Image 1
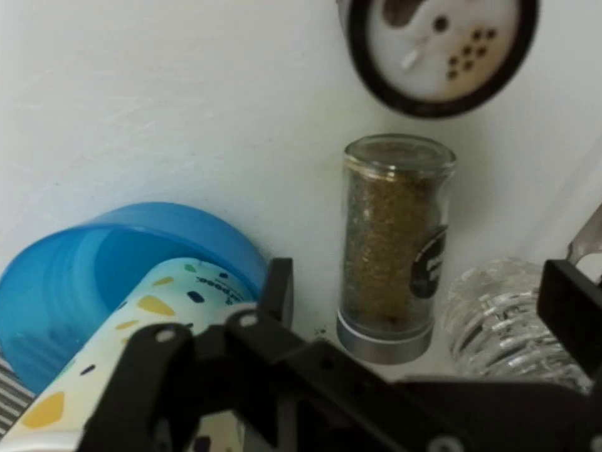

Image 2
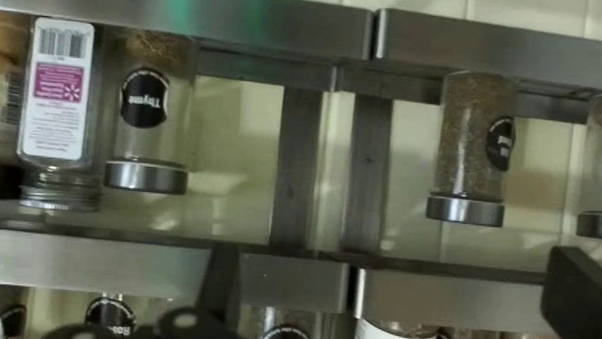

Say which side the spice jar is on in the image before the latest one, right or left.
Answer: right
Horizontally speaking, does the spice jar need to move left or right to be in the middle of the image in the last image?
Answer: right
